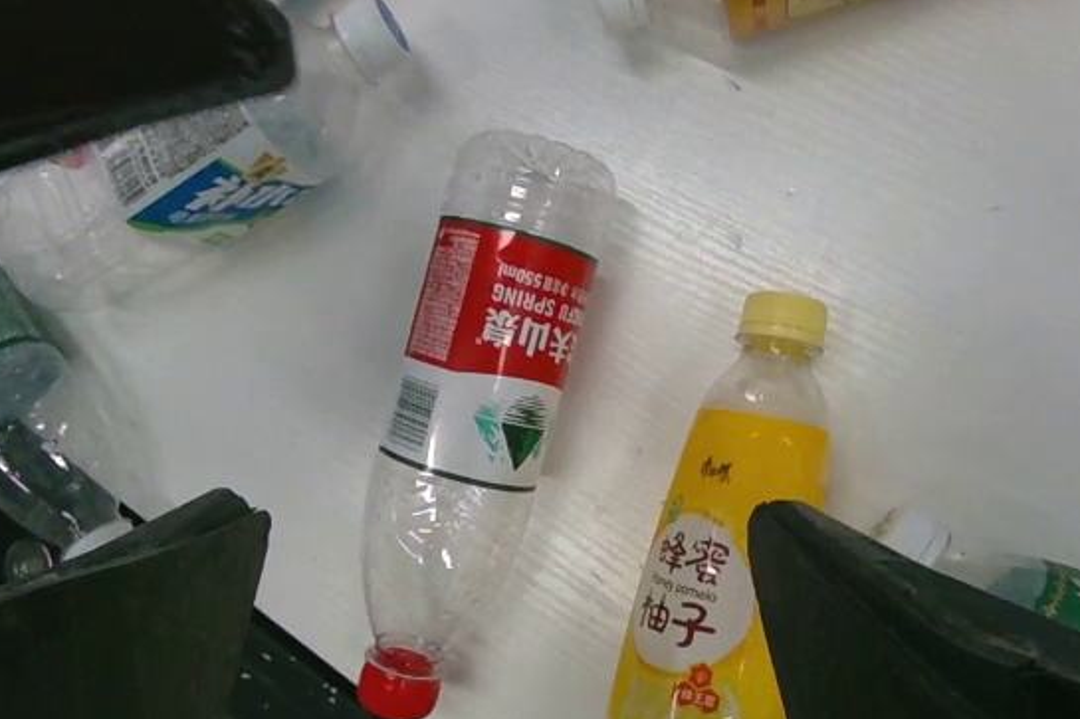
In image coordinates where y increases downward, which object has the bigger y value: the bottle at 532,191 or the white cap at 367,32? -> The bottle.
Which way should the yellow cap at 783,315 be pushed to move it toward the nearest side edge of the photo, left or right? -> Right.
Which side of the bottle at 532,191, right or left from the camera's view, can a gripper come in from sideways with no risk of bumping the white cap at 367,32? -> Right.
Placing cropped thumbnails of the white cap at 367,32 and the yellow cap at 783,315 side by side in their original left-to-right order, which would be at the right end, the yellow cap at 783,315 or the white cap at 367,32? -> The yellow cap.
